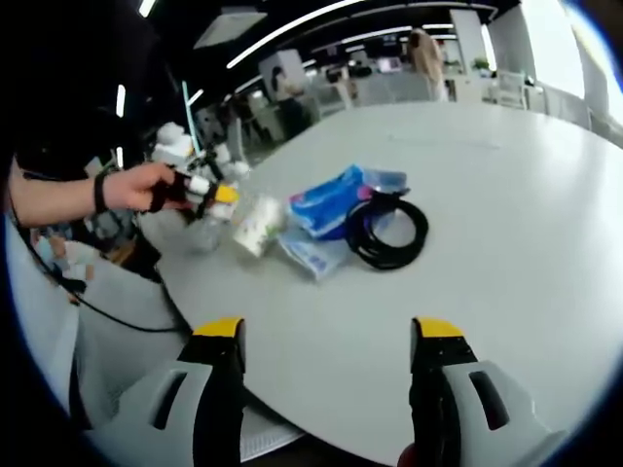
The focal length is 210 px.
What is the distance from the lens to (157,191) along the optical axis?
0.848 ft

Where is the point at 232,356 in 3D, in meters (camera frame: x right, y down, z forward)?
(-0.037, 0.054, 0.068)

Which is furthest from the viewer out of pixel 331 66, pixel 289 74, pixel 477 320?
pixel 289 74

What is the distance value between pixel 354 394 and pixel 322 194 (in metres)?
0.26

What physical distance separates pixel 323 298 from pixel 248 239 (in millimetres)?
130

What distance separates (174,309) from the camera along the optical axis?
0.28 metres

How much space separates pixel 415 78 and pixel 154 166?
119.2 centimetres

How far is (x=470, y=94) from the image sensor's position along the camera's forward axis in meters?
1.80

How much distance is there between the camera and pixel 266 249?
31.1 cm

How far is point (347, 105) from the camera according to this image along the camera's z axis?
2428mm

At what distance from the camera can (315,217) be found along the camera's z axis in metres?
0.29

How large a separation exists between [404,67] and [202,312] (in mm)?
3622

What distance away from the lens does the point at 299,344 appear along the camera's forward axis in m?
0.18

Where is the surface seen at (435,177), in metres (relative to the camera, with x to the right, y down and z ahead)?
(0.198, -0.088, 0.311)

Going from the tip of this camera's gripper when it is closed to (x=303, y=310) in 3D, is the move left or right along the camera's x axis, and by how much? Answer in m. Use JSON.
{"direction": "left", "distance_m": 0.031}

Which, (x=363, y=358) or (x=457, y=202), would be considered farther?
(x=457, y=202)

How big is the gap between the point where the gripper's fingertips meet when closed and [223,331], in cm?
7.4

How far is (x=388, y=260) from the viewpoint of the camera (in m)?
0.21

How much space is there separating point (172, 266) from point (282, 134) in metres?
3.96

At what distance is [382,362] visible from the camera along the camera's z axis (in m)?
0.14

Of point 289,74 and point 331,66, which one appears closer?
point 331,66

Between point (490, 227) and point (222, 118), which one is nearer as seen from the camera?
point (490, 227)

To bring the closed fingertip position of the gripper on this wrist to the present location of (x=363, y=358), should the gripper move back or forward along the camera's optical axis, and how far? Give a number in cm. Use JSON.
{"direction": "forward", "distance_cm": 2.6}

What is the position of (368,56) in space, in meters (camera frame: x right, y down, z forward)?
(0.751, -2.723, 2.376)

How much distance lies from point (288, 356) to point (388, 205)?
21.8 centimetres

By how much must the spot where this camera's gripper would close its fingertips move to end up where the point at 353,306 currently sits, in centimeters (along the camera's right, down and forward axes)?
(2.2, 2.5, 6.9)

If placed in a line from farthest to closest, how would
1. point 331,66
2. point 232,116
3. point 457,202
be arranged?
point 232,116 → point 331,66 → point 457,202
